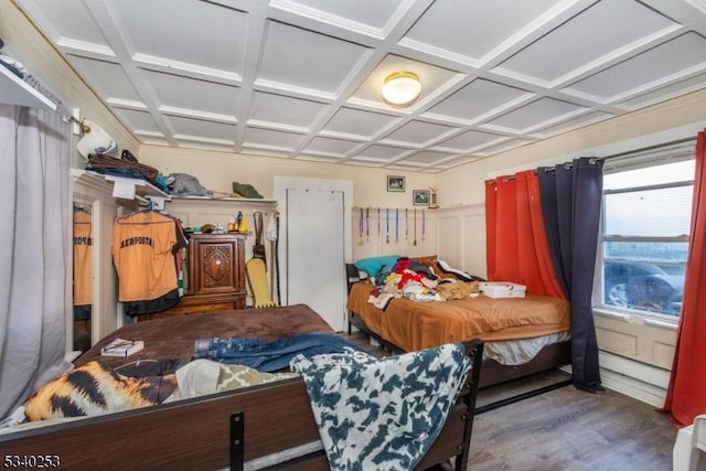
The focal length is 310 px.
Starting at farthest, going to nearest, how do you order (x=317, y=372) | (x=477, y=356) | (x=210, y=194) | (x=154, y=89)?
(x=210, y=194), (x=154, y=89), (x=477, y=356), (x=317, y=372)

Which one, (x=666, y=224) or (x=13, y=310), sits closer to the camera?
(x=13, y=310)

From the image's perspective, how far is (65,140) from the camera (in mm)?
1699

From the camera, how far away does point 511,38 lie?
64.9 inches

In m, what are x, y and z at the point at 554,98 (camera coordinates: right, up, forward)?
(1.53, 1.04, 2.33)

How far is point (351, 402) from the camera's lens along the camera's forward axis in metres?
0.90

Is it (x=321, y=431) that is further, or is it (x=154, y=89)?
(x=154, y=89)

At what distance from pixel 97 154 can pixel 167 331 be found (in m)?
1.30

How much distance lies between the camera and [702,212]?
2.06 m

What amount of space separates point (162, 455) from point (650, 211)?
3.56 metres

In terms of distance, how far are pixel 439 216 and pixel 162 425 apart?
455 centimetres

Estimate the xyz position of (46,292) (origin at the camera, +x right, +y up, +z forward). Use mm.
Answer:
(-1477, -277, 1475)

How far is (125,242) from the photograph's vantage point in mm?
2570

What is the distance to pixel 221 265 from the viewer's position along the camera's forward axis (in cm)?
321

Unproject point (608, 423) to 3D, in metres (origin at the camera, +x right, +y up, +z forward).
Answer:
(1.83, -1.34, 2.18)

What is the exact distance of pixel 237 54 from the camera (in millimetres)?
1796

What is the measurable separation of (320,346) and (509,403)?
1854mm

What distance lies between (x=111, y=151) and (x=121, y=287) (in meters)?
1.12

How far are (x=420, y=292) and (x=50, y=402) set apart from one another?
104 inches

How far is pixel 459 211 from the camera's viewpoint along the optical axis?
4.41 metres

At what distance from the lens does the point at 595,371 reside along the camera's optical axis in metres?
2.66

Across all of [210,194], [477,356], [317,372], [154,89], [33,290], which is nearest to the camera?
[317,372]

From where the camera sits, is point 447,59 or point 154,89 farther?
point 154,89
